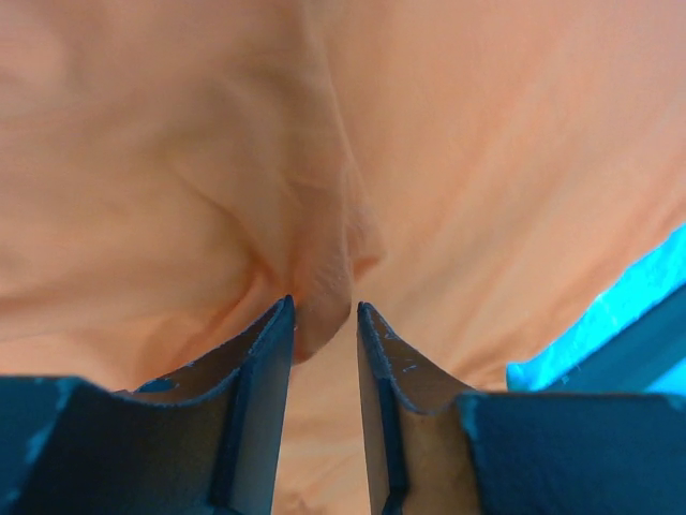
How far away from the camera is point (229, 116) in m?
0.132

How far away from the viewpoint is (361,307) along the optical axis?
0.137 metres

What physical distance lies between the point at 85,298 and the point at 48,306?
0.034 feet

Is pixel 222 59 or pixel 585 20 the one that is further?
pixel 585 20

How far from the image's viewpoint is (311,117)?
0.458ft

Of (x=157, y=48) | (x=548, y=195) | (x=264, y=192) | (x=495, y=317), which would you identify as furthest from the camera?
(x=495, y=317)

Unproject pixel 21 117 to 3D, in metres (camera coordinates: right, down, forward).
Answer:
(-0.085, -0.038, 0.110)

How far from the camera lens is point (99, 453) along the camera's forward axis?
0.037m

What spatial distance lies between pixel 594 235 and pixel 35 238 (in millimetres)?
265

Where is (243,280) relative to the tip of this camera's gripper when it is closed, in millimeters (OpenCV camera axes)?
(-32, -10, 12)

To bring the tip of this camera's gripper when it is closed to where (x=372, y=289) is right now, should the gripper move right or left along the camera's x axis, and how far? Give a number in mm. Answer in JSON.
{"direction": "right", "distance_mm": 20}

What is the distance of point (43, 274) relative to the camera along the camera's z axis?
5.02 inches

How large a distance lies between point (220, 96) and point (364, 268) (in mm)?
90

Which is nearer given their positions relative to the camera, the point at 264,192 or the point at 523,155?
the point at 264,192

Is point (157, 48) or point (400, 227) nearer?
point (157, 48)

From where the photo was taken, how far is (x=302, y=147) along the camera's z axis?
144 millimetres

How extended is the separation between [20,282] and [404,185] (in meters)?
0.136

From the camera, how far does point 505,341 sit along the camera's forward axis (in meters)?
0.262

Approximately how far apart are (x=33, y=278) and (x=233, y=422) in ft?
0.324

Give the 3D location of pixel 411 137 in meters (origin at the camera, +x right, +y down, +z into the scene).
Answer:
(0.027, -0.047, 0.161)

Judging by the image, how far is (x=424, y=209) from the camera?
0.596 ft

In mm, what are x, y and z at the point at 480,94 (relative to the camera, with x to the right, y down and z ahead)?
(55, -65, 164)

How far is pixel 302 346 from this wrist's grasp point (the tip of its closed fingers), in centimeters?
4.3

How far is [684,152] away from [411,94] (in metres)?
0.190

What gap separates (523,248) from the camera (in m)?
0.221

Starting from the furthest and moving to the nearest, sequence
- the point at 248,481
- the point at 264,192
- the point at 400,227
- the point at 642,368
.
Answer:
the point at 642,368 → the point at 400,227 → the point at 264,192 → the point at 248,481

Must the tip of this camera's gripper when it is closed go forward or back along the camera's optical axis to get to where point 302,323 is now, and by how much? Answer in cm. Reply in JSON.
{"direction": "forward", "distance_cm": 2.8}
